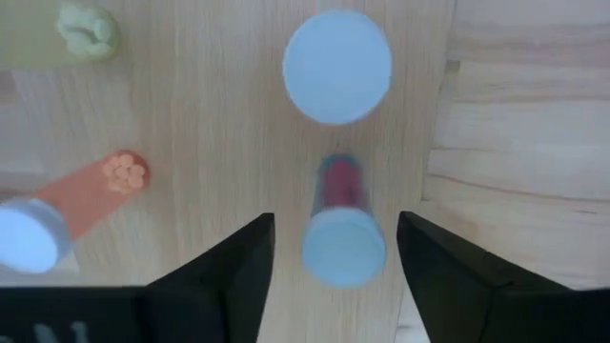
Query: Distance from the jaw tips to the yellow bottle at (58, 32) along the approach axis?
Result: About 4.6 cm along the axis.
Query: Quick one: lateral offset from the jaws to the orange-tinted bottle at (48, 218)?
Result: Probably 9.9 cm left.
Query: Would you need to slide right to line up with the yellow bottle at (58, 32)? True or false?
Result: False.
